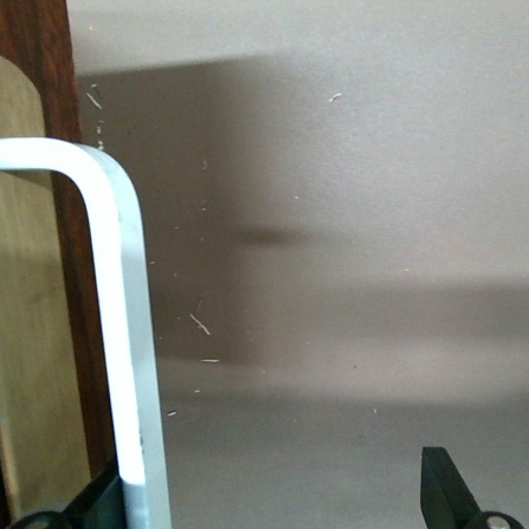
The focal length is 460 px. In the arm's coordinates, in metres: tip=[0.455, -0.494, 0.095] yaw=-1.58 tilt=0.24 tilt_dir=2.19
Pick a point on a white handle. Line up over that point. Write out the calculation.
White handle: pixel (126, 339)
Spot straight below the gripper: (334, 352)
Offset right in the picture ≈ -0.027 m
Offset up in the picture ≈ 0.061 m
Picture right, in the arm's axes = (cos(yaw), sin(yaw)) = (cos(-1.58), sin(-1.58)) = (-0.009, -1.000)
Picture up, in the arm's axes = (-sin(yaw), cos(yaw)) = (1.000, -0.009)
Move = offset right × picture right + offset up × picture up = -0.027 × (-0.009, -1.000) + 0.061 × (1.000, -0.009) = (0.061, 0.026) m
Target = tip + move = (0.455, -0.494) + (0.061, 0.026) = (0.516, -0.468) m
Length of the move = √(0.061² + 0.026²) = 0.066 m
Already lined up (within 0.02 m)? 0.066 ≥ 0.02, so no
